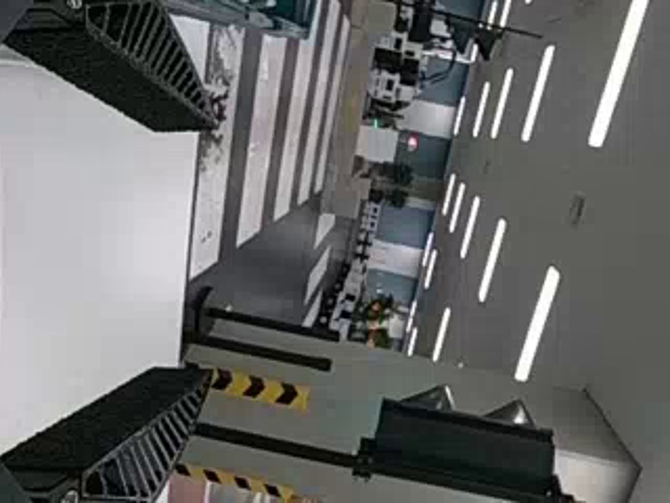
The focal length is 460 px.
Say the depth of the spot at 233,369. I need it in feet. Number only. 9.0
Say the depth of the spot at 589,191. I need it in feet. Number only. 12.2
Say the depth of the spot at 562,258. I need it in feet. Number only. 13.1
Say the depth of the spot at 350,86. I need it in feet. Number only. 22.1
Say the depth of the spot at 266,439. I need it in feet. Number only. 5.9
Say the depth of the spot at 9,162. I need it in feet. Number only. 1.2
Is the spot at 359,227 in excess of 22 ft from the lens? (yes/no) yes
